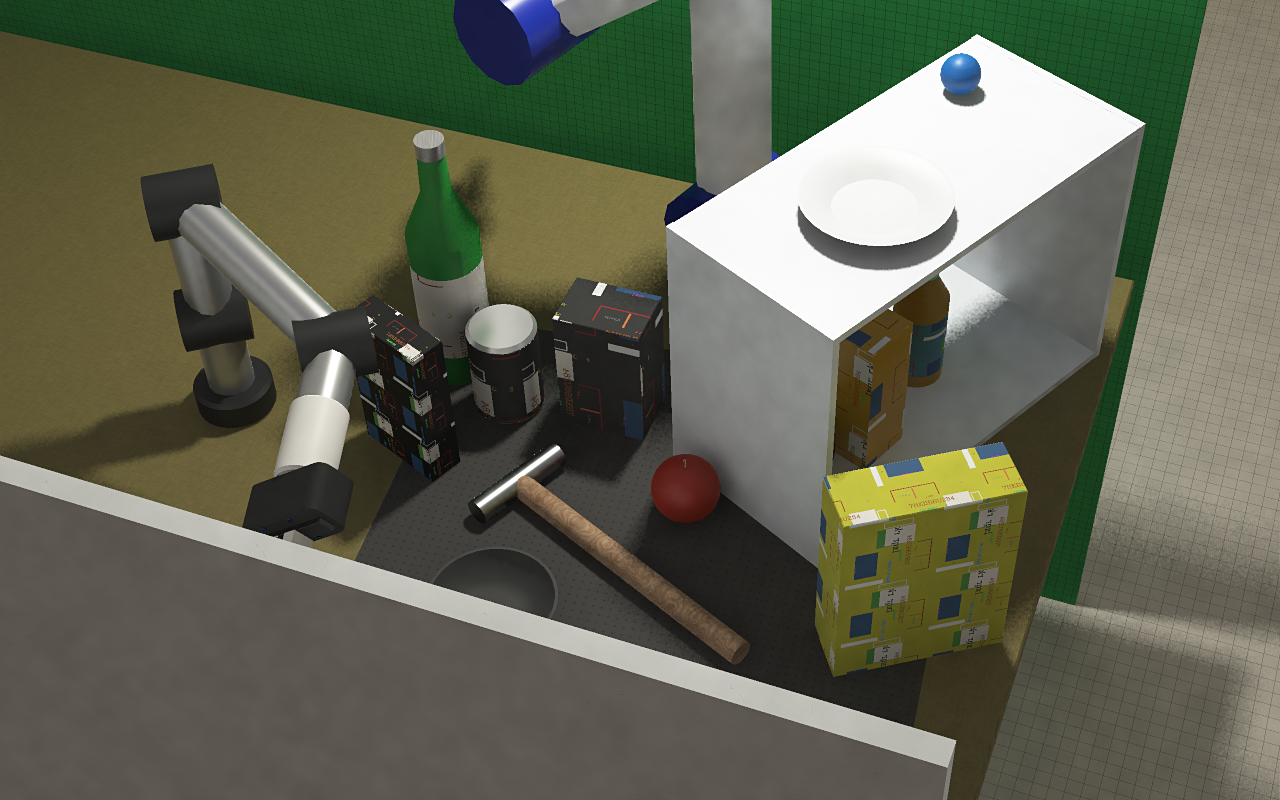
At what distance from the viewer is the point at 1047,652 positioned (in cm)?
246.3

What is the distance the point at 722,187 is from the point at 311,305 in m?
0.468

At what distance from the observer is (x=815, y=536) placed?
5.736ft

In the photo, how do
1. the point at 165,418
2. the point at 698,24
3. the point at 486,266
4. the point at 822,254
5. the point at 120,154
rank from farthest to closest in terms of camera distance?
the point at 120,154
the point at 486,266
the point at 165,418
the point at 698,24
the point at 822,254

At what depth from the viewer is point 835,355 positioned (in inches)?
61.86

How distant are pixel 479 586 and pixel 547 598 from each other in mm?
73

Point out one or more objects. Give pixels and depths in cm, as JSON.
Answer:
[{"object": "hammer", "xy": [603, 548], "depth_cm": 177.2}]

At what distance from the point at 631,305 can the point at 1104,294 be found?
0.496 meters

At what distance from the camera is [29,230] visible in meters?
2.178

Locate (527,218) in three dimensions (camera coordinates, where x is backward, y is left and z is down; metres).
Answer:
(-2.162, 0.133, -0.214)

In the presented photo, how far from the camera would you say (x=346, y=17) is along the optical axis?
2272 mm

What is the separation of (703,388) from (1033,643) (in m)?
0.915

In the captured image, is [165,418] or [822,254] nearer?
[822,254]

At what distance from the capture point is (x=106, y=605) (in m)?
1.317

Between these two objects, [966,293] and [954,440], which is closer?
[954,440]

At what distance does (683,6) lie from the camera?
2.068 m

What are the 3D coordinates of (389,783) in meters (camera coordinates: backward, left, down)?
(-1.343, 0.184, 0.281)

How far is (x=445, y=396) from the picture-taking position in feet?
5.957
